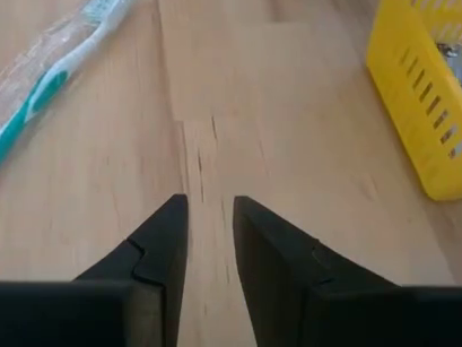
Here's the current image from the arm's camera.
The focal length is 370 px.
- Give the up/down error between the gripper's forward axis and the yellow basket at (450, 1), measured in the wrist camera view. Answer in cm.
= up: 6.0
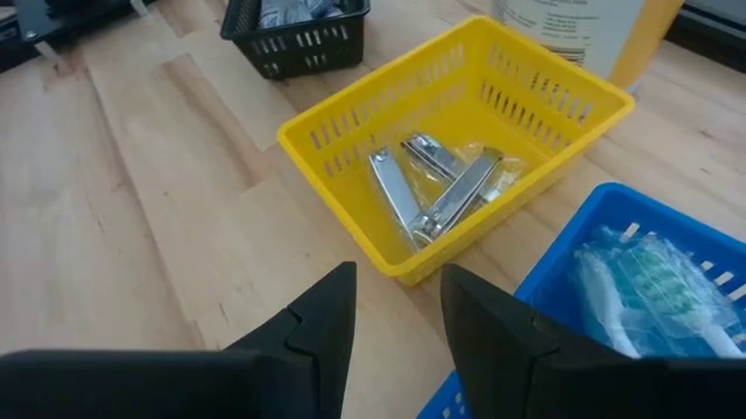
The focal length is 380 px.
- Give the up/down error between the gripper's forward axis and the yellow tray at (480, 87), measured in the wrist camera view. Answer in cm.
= up: 4.4
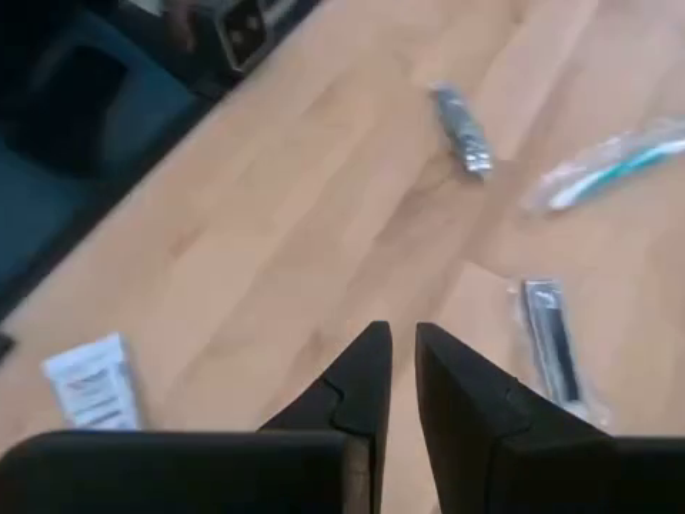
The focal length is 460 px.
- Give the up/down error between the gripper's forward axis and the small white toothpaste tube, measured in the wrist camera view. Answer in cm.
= down: 7.5
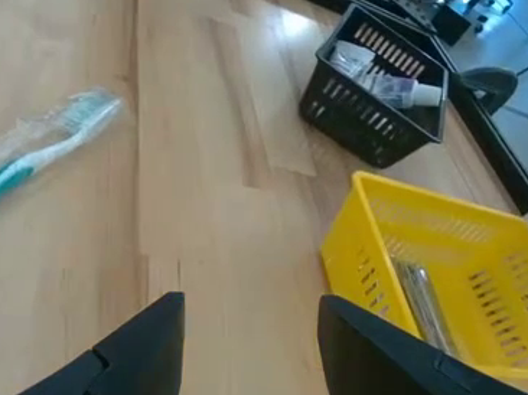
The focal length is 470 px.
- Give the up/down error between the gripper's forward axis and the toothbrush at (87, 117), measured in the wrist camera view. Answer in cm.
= up: 2.4
